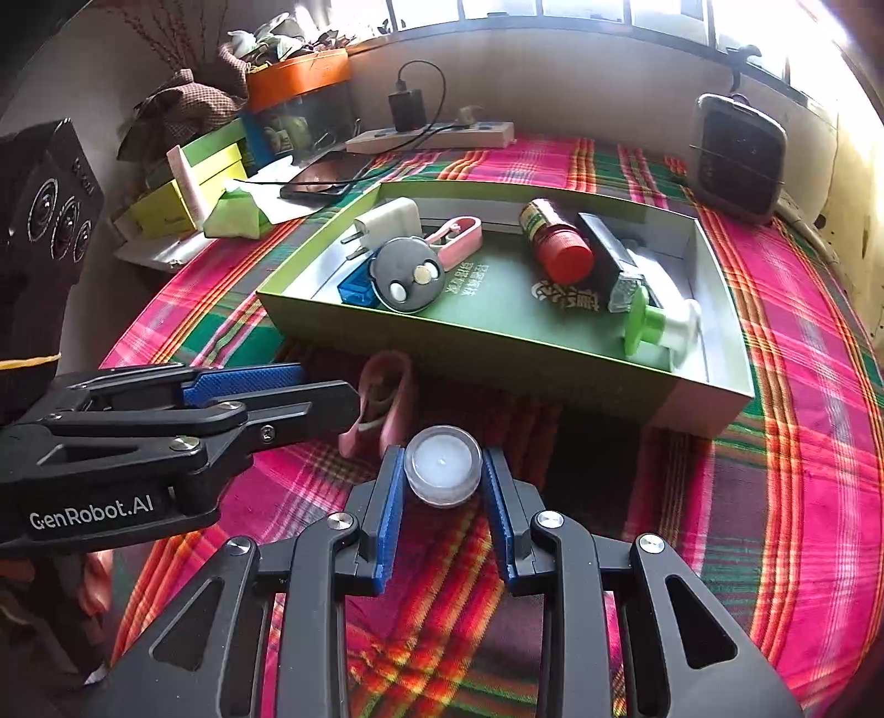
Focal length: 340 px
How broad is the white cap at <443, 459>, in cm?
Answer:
2.4
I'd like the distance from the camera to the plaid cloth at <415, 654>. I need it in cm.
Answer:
8.6
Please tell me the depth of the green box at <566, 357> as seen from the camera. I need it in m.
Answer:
0.114
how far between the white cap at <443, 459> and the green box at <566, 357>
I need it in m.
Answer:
0.055
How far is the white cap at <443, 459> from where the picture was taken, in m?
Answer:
0.106
